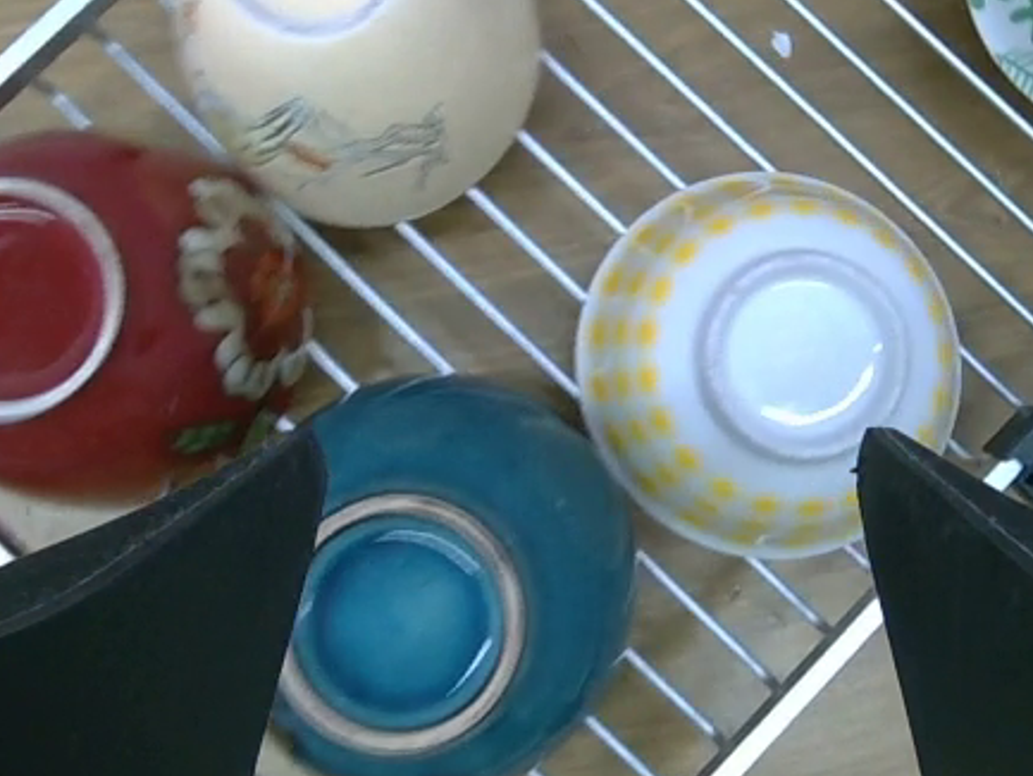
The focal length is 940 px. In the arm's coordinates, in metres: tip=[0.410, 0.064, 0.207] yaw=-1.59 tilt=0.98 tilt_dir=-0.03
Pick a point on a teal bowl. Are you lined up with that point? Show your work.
Teal bowl: at (466, 605)
Going straight down, the gripper lands at: (599, 444)
Error right in the picture ≈ -0.031 m
Error up in the picture ≈ -0.037 m
Picture right, in the arm's axes = (cos(yaw), sin(yaw)) = (cos(-1.59), sin(-1.59)) = (-0.019, -1.000)
Picture up, in the arm's axes = (-sin(yaw), cos(yaw)) = (1.000, -0.019)
Move = error right × picture right + error up × picture up = -0.031 × (-0.019, -1.000) + (-0.037) × (1.000, -0.019) = (-0.036, 0.032) m
New position = tip + move = (0.410, 0.064) + (-0.036, 0.032) = (0.374, 0.096) m
Distance to move = √((-0.036)² + 0.032²) = 0.048 m
Lined up (within 0.02 m)? 0.048 ≥ 0.02, so no
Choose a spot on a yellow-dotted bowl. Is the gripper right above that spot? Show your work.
Yellow-dotted bowl: at (764, 323)
Going straight down, the gripper lands at: (599, 444)
Error right in the picture ≈ 0.044 m
Error up in the picture ≈ 0.031 m
Picture right, in the arm's axes = (cos(yaw), sin(yaw)) = (cos(-1.59), sin(-1.59)) = (-0.019, -1.000)
Picture up, in the arm's axes = (-sin(yaw), cos(yaw)) = (1.000, -0.019)
Move = error right × picture right + error up × picture up = 0.044 × (-0.019, -1.000) + 0.031 × (1.000, -0.019) = (0.030, -0.045) m
New position = tip + move = (0.410, 0.064) + (0.030, -0.045) = (0.440, 0.019) m
Distance to move = √(0.030² + (-0.045)²) = 0.054 m
Lined up (within 0.02 m)? 0.054 ≥ 0.02, so no
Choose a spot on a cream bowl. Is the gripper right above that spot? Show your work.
Cream bowl: at (356, 3)
Going straight down, the gripper lands at: (599, 444)
Error right in the picture ≈ -0.060 m
Error up in the picture ≈ 0.113 m
Picture right, in the arm's axes = (cos(yaw), sin(yaw)) = (cos(-1.59), sin(-1.59)) = (-0.019, -1.000)
Picture up, in the arm's axes = (-sin(yaw), cos(yaw)) = (1.000, -0.019)
Move = error right × picture right + error up × picture up = -0.060 × (-0.019, -1.000) + 0.113 × (1.000, -0.019) = (0.114, 0.058) m
New position = tip + move = (0.410, 0.064) + (0.114, 0.058) = (0.524, 0.122) m
Distance to move = √(0.114² + 0.058²) = 0.128 m
Lined up (within 0.02 m)? 0.128 ≥ 0.02, so no
